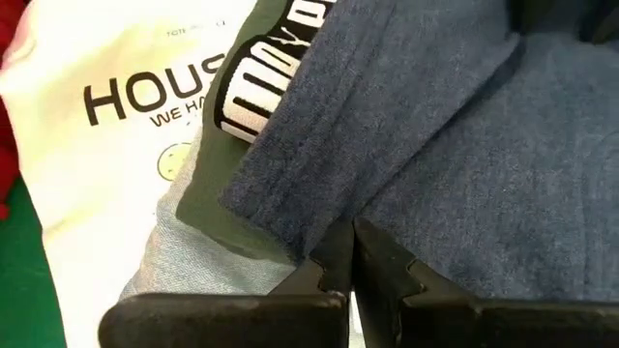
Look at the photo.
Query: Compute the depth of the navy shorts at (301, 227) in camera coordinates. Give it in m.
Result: Around 0.115 m.
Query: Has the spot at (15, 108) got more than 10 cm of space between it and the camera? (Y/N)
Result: Y.
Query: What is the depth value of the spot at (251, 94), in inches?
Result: Around 4.9 in.
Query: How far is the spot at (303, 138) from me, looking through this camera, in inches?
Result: Around 4.4 in.
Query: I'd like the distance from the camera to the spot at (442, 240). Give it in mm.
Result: Around 130 mm.
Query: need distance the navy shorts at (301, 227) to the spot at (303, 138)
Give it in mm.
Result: Around 32 mm.
